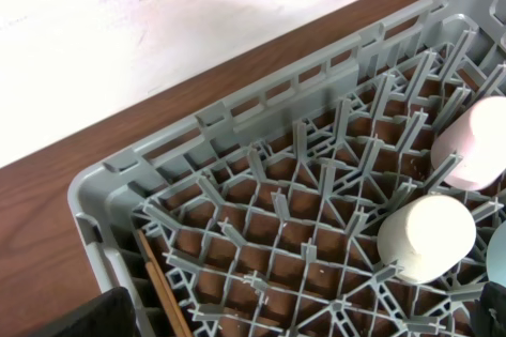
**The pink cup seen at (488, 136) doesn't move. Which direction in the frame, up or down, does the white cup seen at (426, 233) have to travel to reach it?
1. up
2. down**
1

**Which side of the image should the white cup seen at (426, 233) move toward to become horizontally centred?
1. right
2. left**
2

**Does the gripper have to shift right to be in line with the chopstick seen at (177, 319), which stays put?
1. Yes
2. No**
2

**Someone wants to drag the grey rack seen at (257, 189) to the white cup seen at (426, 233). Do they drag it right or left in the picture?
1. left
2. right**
2

